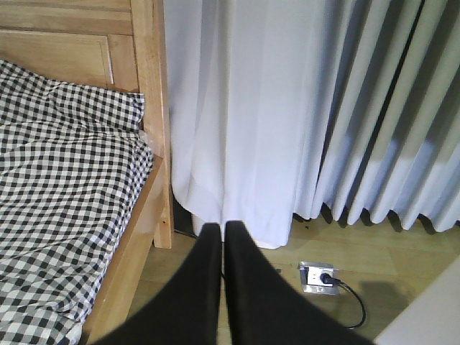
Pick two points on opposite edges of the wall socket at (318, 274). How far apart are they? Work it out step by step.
True size ≈ 10.4 cm
Endpoints: (317, 293), (319, 262)
Size in the image = √((319 - 317)² + (293 - 262)²) = 31 px
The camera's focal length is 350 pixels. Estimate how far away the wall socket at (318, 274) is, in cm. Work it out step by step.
Depth = focal length · true size / size in the image = 350 · 10.4 / 31 = 117.4 cm
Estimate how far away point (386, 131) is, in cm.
115.6
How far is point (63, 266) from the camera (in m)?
0.57
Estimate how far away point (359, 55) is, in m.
1.03
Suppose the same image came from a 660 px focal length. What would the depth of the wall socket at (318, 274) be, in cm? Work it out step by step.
Depth = focal length · true size / size in the image = 660 · 10.4 / 31 = 221.4 cm
